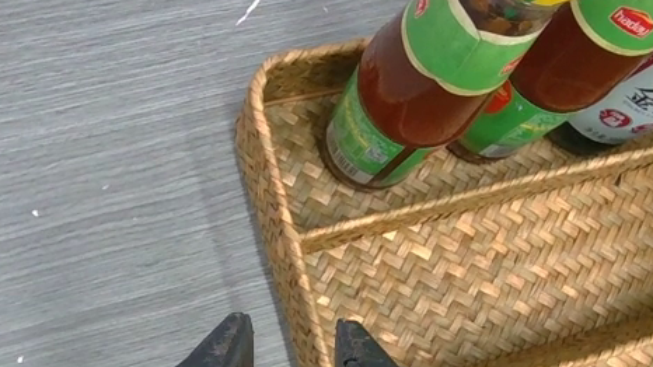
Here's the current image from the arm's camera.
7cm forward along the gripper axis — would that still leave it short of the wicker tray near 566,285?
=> Yes.
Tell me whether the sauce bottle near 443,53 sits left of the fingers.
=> No.
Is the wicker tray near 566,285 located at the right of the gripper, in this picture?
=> Yes.
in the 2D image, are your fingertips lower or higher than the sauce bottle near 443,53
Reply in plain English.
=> The fingertips are lower in the 2D image.
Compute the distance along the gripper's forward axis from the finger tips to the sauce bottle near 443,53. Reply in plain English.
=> In the gripper's forward direction, the gap from the tips to the sauce bottle near 443,53 measures 3.5in.
